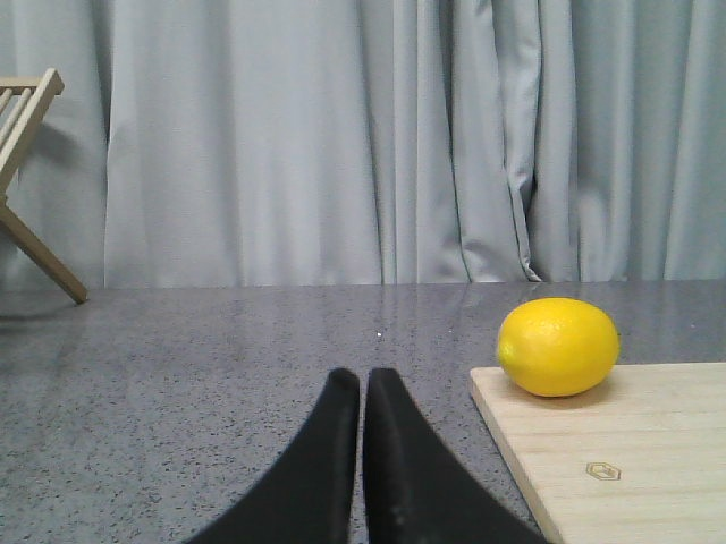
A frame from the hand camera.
(1) Depth reading at the spot at pixel <509, 455>, in centimetres?
Solution: 31.9
(2) the depth at the spot at pixel <484, 427>, in centimetres?
Solution: 37.4
(3) camera to the spot at pixel <462, 254> distance pls
Give it in centimetres.
Solution: 76.1
(4) depth of the spot at pixel <169, 109>
Give it in centimetres.
Solution: 69.7
(5) Does the spot at pixel <7, 134> or the spot at pixel <260, 151> sit farther from the camera?
Solution: spot at pixel <260, 151>
(6) Report the depth value at the spot at pixel <271, 226>. Give it in centimetres.
Solution: 75.0
